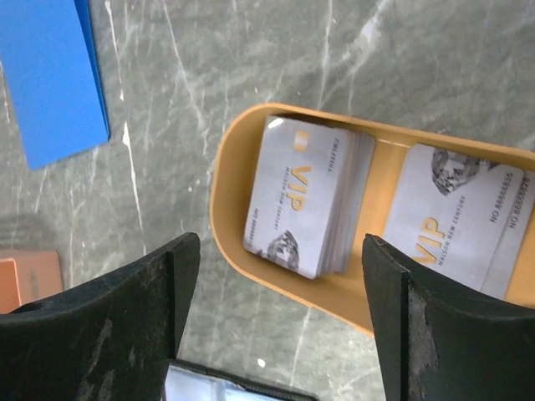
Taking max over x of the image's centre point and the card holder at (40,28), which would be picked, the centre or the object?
The centre.
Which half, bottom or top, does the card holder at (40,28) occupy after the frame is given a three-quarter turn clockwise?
Bottom.
